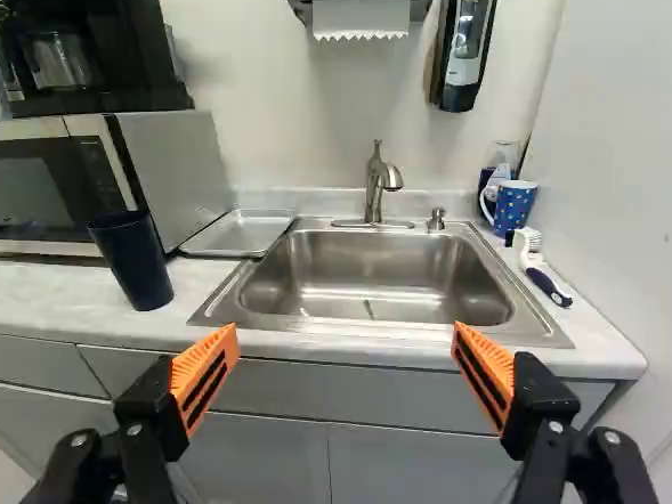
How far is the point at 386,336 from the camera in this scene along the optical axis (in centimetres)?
40.0

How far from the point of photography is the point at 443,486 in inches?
20.52

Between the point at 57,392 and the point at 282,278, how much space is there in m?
0.508

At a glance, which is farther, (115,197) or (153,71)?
(153,71)

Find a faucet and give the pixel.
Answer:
(375, 186)

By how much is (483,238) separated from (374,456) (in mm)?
567

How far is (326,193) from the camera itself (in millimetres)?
865

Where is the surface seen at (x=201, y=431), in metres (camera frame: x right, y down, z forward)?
(-0.270, 0.360, 0.517)

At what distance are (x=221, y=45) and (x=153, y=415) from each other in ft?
2.996

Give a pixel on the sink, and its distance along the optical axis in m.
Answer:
(371, 275), 0.803 m

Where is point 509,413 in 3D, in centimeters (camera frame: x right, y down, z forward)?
(7.5, 7.0, 10.8)

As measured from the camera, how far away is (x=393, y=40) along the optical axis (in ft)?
2.277

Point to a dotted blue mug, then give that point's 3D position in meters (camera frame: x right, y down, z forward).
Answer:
[516,205], at (0.441, -0.112, 0.649)

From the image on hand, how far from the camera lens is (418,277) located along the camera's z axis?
77.9 centimetres

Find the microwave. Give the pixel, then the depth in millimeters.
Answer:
(51, 184), 528 millimeters

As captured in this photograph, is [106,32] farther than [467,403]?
Yes

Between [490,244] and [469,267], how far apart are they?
0.082 m

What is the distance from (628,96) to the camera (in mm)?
405

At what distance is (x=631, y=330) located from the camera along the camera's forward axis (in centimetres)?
36.6

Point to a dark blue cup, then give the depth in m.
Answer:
(134,259), 0.429 m

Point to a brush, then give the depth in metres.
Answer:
(544, 275), 0.489 metres

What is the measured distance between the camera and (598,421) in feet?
1.287

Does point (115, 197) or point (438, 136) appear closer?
point (115, 197)
